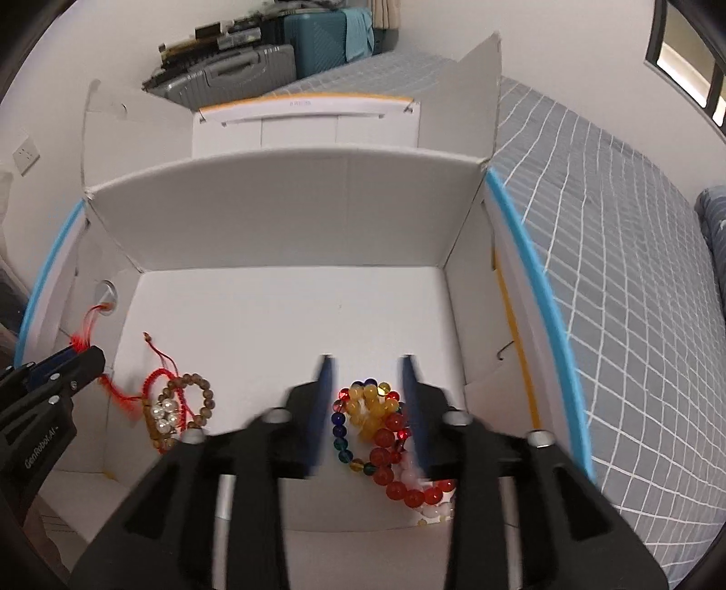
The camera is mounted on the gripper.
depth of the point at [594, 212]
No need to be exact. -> Estimated at 0.39 meters.
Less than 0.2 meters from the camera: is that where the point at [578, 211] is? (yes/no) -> no
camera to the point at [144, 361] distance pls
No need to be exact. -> 0.19 meters or so.
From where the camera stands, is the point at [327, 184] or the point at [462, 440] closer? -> The point at [462, 440] is nearer.
